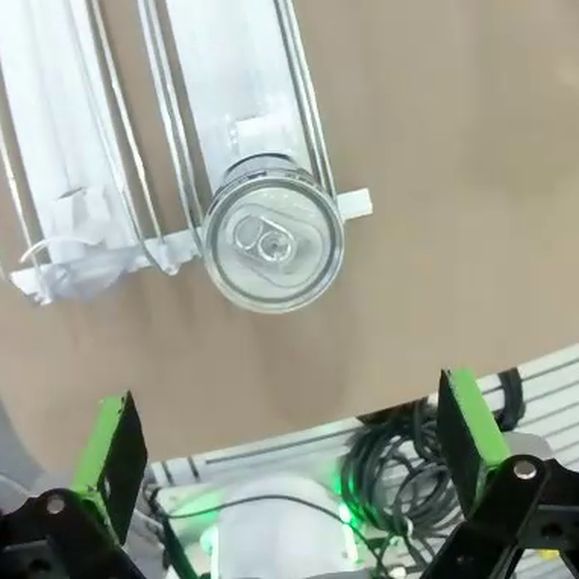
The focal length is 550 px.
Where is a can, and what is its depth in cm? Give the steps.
Position in the image: (275, 226)
Edges: (206, 233), (343, 233)
Span in pixels = 343 - 206 = 137 px
Real span ≈ 5.2 cm
Distance = focal length · real span / span in pixels = 550 · 5.2 / 137 = 20.9 cm
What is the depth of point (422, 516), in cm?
53.1
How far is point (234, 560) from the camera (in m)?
0.482
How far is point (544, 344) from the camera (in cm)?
38.6
